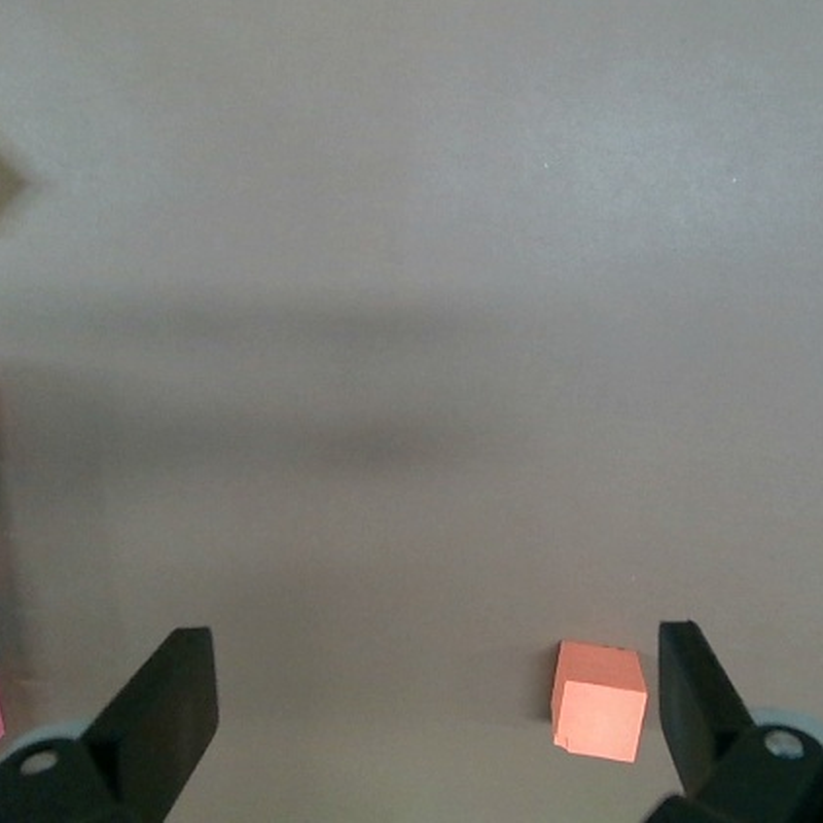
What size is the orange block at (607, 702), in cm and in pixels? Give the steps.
Real size: about 6.7 cm
Endpoints: (554, 694), (644, 709)
Size in the image = sqrt((644 - 554)^2 + (709 - 694)^2) = 91 px
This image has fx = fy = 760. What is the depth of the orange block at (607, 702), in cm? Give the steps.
Distance from the camera = focal length * real size / size in the image = 760 * 6.7 / 91 = 56.0 cm
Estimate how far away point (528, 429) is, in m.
0.579
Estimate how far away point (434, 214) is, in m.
0.554
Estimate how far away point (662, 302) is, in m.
0.560
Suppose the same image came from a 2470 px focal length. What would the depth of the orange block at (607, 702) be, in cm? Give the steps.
Distance from the camera = focal length * real size / size in the image = 2470 * 6.7 / 91 = 181.9 cm
